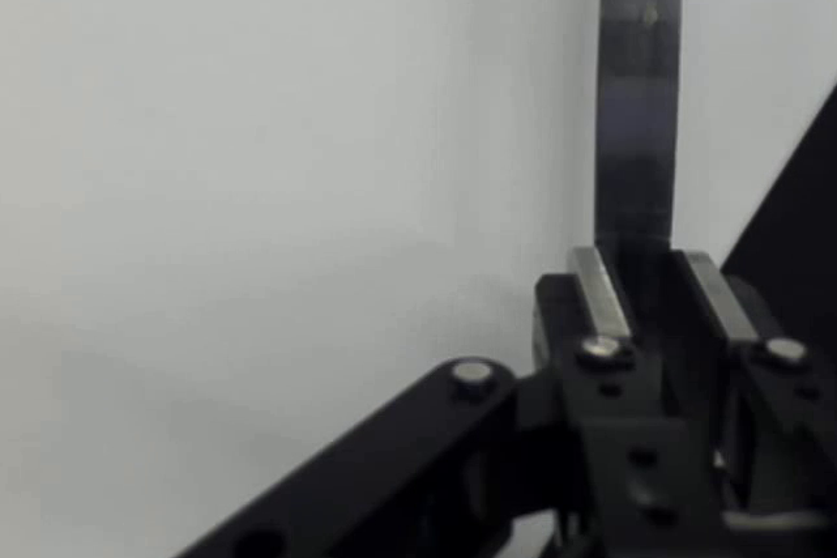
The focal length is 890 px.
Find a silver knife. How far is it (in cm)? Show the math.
Position in the image: (640, 45)
Edge pixels: (598, 29), (680, 32)
Apparent span = sqrt((680 - 598)**2 + (32 - 29)**2) = 82 px
True span ~ 1.5 cm
Depth = focal length * true span / apparent span = 890 * 1.5 / 82 = 16.3 cm
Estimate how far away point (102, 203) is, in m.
0.197
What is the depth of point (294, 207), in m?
0.196
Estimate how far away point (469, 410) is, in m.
0.114
